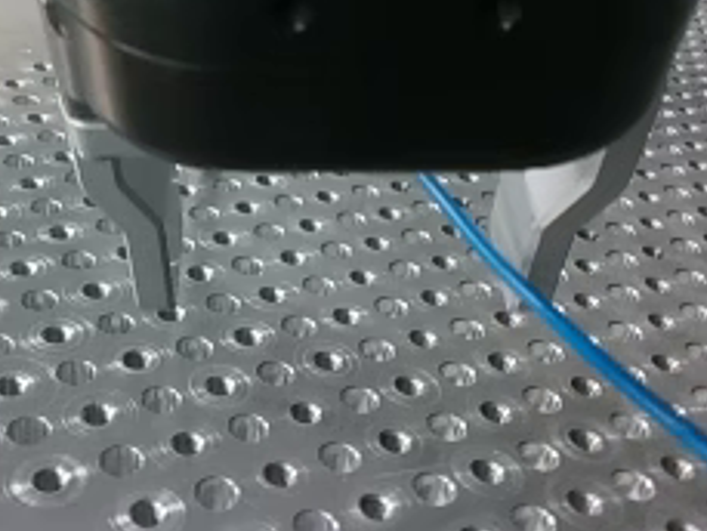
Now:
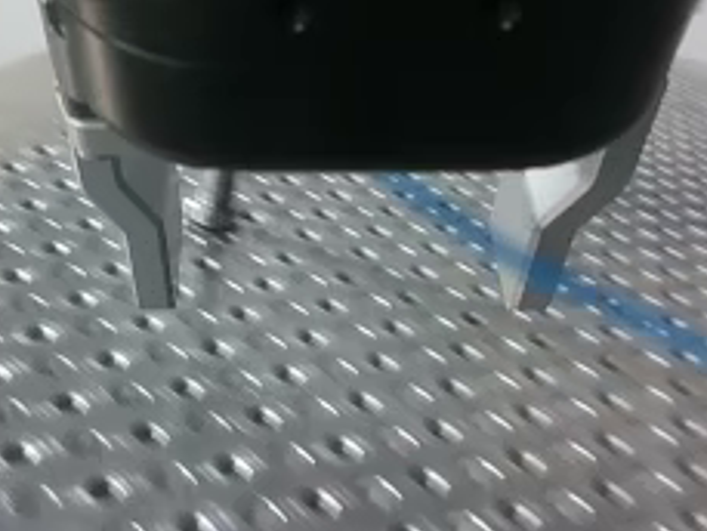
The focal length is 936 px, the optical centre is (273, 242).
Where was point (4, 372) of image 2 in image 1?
out of view
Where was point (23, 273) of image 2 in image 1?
[3, 210]
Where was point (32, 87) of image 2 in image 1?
[0, 20]
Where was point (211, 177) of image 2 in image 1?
hidden
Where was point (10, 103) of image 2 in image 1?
out of view
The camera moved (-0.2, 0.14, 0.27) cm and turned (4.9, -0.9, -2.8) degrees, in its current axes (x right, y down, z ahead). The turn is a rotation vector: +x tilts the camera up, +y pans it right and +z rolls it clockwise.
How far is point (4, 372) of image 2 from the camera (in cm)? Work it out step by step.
Match in image 1: out of view, so can't triangulate
Depth by eye ~ 22.0 cm
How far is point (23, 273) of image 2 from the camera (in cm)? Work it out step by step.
Match in image 1: (3, 210)
Lens distortion: small
Without the rotation = (3, 210) rotated by (-4.9, 0.9, 2.8) degrees = (19, 277)
Disparity in x = 19 - 23 = -4 px, too small to triangulate
Depth by eye ~ 26.2 cm
